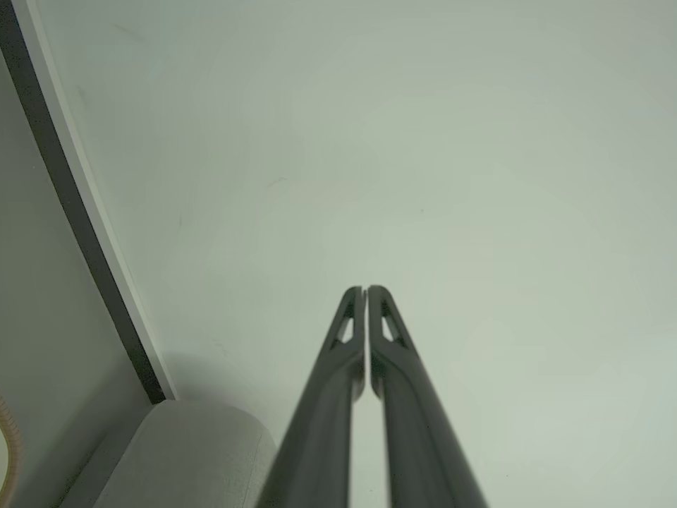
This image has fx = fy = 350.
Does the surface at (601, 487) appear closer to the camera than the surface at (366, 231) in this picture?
No.

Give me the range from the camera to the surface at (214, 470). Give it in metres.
It's 0.562 metres away.

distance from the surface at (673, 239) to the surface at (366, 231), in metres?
Looks like 0.547 metres.

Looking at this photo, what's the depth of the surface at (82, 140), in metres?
The depth is 0.553 metres.

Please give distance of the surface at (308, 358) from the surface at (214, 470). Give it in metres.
~0.271 metres

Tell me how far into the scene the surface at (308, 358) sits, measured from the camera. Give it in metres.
It's roughly 0.751 metres from the lens.

